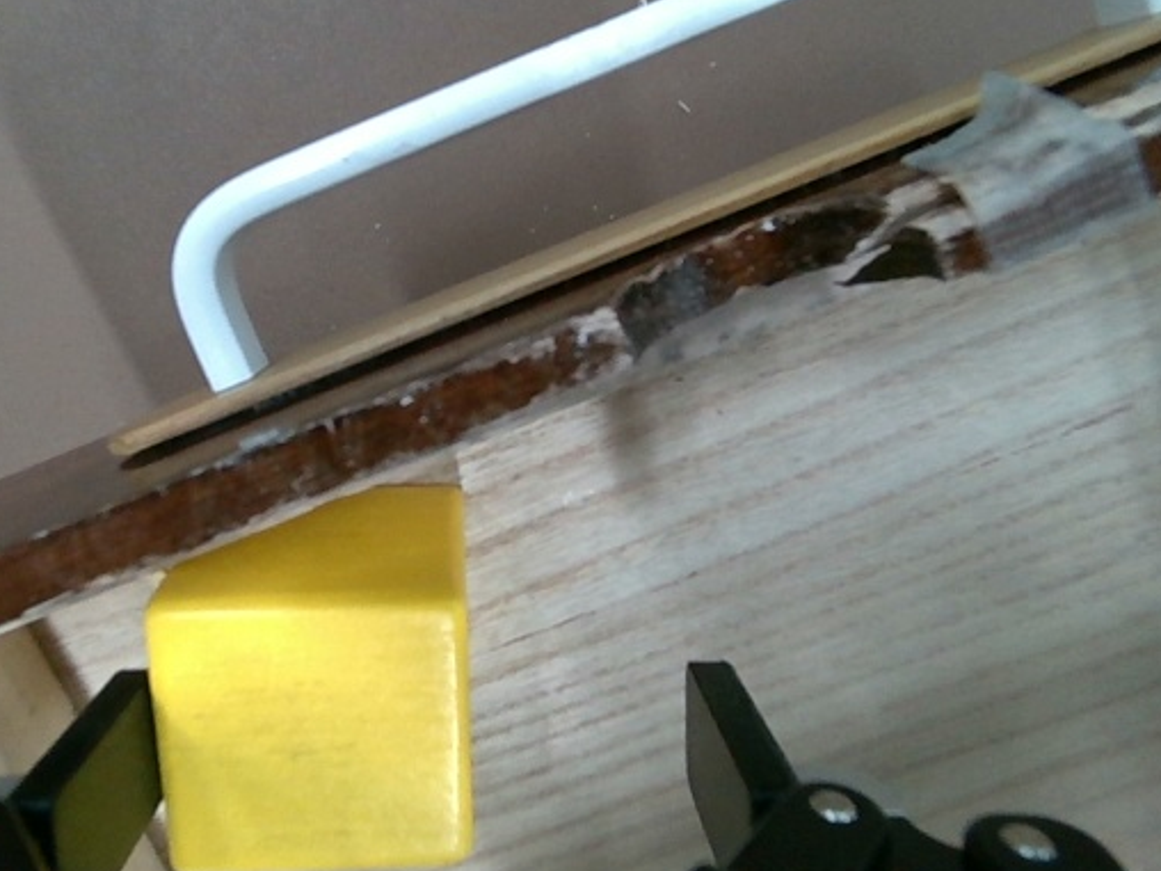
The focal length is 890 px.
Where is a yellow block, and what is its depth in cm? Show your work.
Pixel: (316, 709)
Edge pixels: (151, 686), (469, 674)
Size in pixels = √((469 − 151)² + (686 − 674)²) = 318 px
Real size ≈ 4.7 cm
Depth = focal length × real size / size in pixels = 890 × 4.7 / 318 = 13.2 cm
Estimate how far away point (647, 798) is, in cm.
20.9
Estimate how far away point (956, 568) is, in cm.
19.7
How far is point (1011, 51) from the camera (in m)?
0.26
